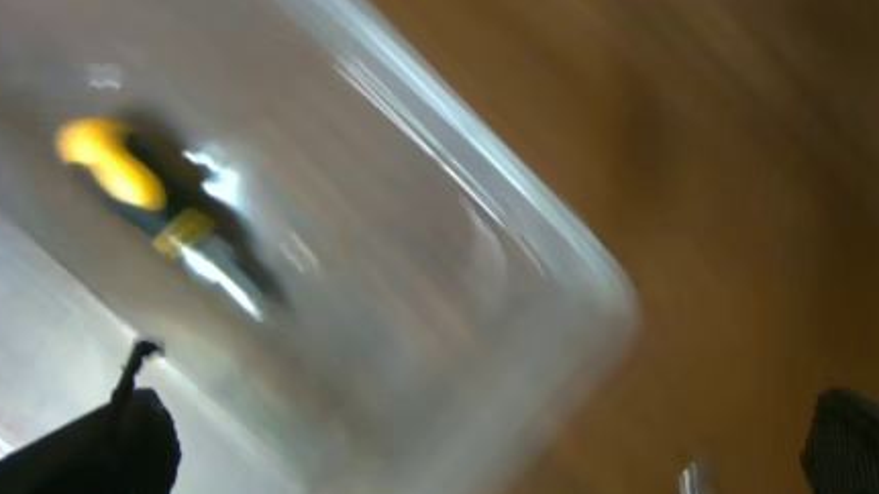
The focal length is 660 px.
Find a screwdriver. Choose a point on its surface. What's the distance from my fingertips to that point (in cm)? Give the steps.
Where the fingertips would meet: at (484, 442), depth ~ 9.5 cm
Screwdriver: at (158, 203), depth ~ 30.2 cm
Forward = object depth - fingertip depth = 30.2 - 9.5 = 20.7 cm
Right of the fingertips ~ -15.0 cm
Down from the fingertips ~ -3.3 cm
Total distance = sqrt(forward**2 + right**2 + down**2) = sqrt(20.7**2 + (-15.0)**2 + (-3.3)**2) = 25.8 cm
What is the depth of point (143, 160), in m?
0.314
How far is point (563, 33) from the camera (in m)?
0.335
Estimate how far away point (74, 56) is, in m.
0.311
